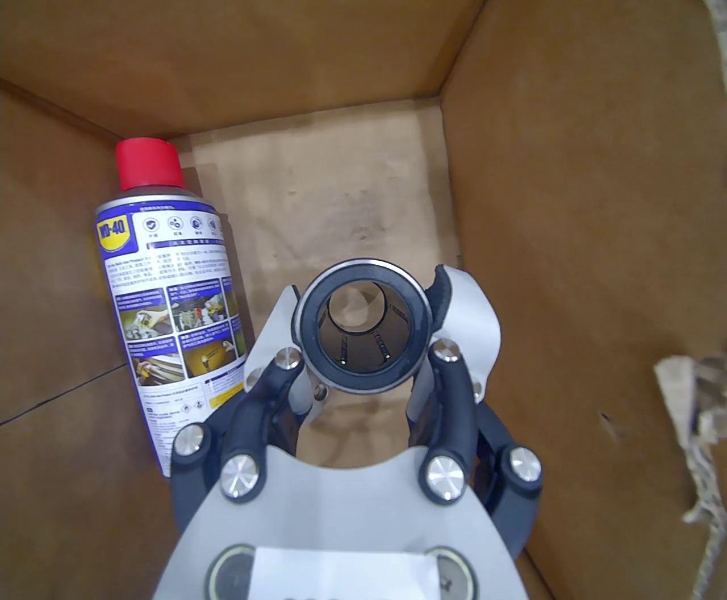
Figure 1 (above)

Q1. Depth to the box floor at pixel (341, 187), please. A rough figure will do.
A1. approximately 0.19 m

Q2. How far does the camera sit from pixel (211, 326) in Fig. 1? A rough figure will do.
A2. approximately 0.15 m

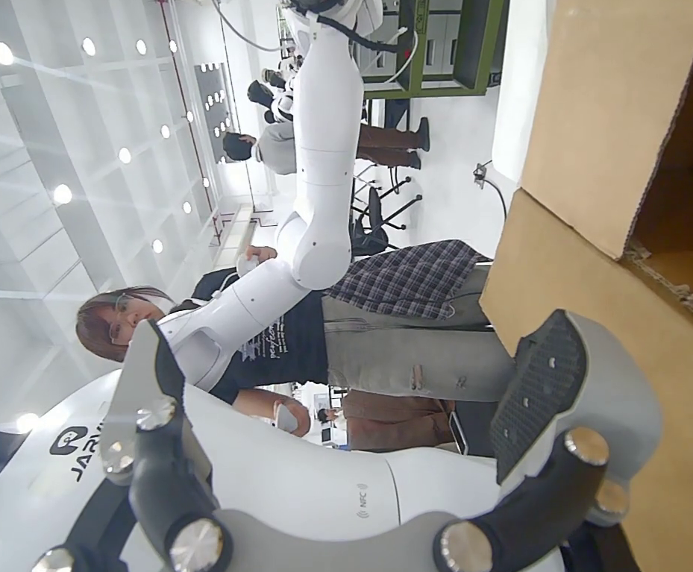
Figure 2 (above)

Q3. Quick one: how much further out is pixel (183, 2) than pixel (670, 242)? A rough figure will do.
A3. approximately 5.50 m

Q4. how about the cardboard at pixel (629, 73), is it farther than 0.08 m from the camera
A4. yes

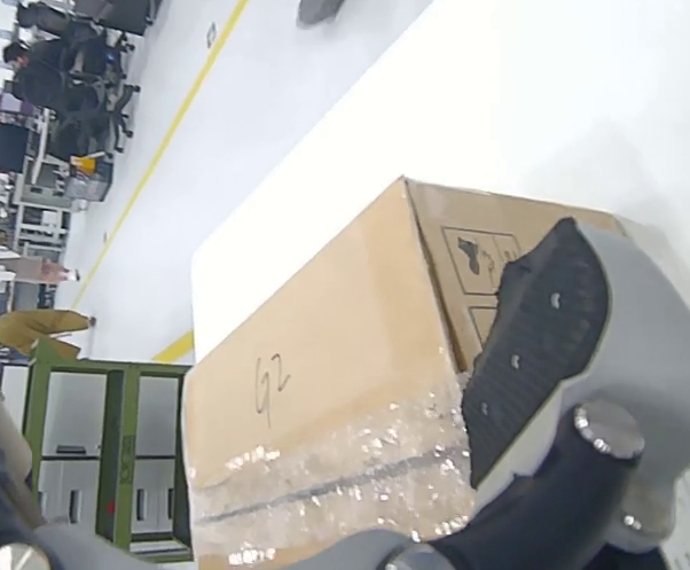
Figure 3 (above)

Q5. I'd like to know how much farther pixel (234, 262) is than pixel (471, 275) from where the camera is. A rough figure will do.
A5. approximately 0.57 m

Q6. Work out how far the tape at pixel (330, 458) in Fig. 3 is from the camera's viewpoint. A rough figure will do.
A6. approximately 0.29 m

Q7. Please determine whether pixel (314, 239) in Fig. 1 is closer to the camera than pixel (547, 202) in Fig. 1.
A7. no

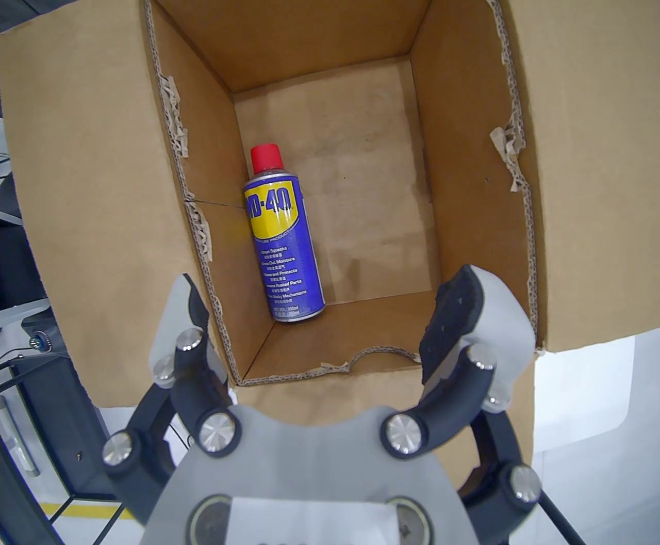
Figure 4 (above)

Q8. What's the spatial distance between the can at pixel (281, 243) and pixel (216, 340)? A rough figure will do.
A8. approximately 0.12 m

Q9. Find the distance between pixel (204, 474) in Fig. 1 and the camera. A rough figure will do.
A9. approximately 0.06 m

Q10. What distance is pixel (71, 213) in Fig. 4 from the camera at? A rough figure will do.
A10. approximately 0.16 m

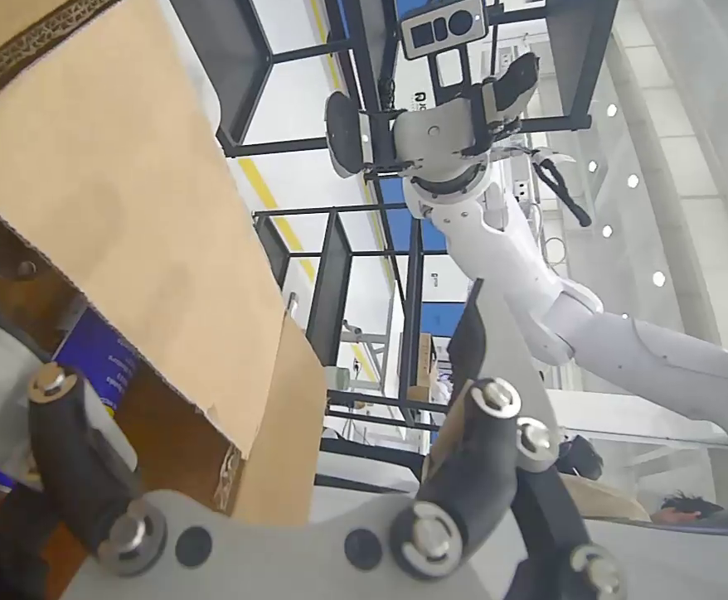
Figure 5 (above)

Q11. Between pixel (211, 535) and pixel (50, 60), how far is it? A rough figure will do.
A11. approximately 0.13 m

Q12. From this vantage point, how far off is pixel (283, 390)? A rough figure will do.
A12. approximately 0.29 m

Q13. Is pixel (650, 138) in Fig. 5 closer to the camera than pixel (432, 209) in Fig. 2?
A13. no

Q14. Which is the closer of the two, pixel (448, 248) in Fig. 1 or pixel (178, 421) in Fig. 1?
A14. pixel (178, 421) in Fig. 1

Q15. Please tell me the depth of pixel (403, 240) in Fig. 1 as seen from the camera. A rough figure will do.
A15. approximately 0.19 m

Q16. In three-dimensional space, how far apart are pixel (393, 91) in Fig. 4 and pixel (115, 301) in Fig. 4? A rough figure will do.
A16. approximately 0.35 m

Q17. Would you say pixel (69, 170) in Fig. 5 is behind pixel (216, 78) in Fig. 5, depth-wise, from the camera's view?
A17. no

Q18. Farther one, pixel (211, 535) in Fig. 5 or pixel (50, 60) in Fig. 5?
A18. pixel (50, 60) in Fig. 5

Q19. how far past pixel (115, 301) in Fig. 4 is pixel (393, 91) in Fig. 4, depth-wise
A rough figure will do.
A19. approximately 0.11 m

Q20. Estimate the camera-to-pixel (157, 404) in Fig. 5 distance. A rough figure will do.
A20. approximately 0.23 m

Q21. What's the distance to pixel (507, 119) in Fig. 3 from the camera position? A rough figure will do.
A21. approximately 0.41 m

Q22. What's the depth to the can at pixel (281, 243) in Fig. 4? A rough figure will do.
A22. approximately 0.26 m

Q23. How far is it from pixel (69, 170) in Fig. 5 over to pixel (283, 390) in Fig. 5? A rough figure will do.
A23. approximately 0.22 m

